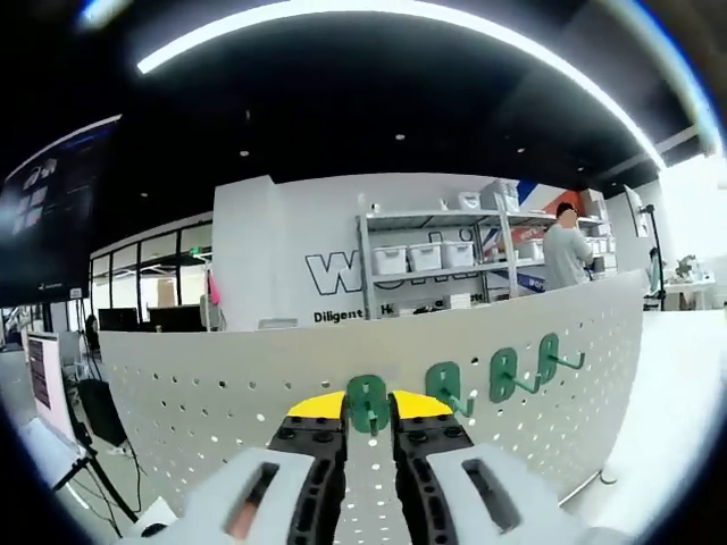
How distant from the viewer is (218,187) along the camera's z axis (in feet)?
7.980

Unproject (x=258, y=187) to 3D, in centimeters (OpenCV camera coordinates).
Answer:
(-126.3, -108.8, 250.4)

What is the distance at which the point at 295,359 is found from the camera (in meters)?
0.142

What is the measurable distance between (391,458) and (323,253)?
2.536 meters

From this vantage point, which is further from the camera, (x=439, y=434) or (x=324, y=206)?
(x=324, y=206)

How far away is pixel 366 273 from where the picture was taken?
204.4 centimetres

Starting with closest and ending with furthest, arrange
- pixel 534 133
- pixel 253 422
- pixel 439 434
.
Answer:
pixel 439 434 → pixel 253 422 → pixel 534 133

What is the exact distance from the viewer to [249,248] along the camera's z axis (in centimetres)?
240.9

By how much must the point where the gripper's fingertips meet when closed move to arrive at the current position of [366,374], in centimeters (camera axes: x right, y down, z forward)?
(0.3, 0.9, 2.0)

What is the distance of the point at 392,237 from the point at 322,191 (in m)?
0.984

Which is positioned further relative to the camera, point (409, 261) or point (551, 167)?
point (551, 167)

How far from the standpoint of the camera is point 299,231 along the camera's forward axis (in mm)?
2584

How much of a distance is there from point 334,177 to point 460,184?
160.7 centimetres

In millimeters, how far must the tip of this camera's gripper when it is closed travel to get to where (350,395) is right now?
30

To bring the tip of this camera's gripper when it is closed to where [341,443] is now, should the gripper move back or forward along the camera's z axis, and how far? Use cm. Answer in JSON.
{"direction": "back", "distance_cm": 5.6}

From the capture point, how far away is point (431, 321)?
148 mm

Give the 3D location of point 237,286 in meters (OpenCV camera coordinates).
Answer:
(-1.366, 0.073, 2.334)

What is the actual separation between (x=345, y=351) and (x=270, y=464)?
9.5 centimetres

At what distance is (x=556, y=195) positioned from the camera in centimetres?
288.7

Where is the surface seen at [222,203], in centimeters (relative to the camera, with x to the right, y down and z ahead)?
(-171.6, -91.3, 241.8)

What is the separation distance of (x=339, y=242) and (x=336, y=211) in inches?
14.19

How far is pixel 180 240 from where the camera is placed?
2.942 meters

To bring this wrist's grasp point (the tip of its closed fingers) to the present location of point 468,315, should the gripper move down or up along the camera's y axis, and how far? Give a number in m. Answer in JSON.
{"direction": "up", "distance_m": 0.027}

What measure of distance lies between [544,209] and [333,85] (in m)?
3.403

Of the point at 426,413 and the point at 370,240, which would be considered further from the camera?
the point at 370,240

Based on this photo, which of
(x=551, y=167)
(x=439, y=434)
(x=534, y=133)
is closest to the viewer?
(x=439, y=434)

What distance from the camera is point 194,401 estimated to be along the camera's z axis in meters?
0.136
